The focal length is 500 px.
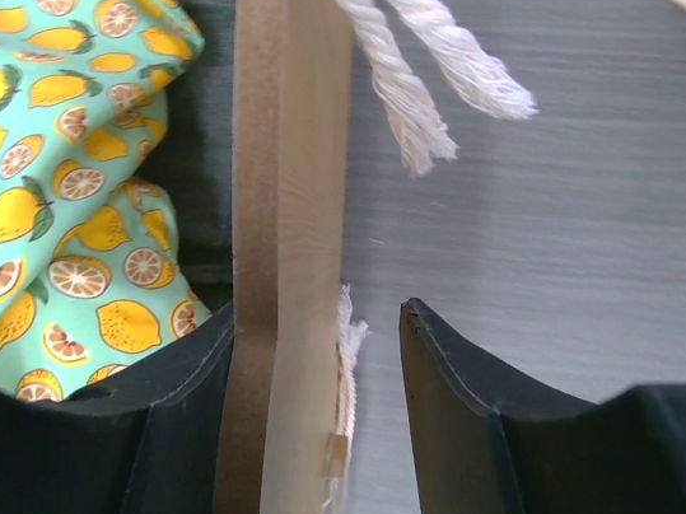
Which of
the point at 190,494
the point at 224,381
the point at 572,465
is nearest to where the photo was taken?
the point at 572,465

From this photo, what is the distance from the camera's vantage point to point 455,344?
0.104 meters

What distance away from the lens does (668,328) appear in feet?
1.086

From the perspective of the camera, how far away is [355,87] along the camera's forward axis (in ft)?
1.130

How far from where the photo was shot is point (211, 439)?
0.092 meters

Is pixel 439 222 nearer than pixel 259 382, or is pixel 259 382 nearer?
pixel 259 382

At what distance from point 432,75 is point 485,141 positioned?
0.192 ft

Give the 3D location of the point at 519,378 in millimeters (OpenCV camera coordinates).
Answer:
(30, 21, 86)

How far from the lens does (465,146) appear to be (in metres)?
0.340

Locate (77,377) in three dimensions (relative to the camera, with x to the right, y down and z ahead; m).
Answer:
(-0.103, 0.046, 0.191)

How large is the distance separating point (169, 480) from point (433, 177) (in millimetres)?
300

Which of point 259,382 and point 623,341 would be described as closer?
point 259,382

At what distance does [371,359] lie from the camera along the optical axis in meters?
0.351

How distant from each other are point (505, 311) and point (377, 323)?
88mm

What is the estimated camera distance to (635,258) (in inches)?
13.05

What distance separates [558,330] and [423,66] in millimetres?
202

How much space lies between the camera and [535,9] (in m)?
0.332
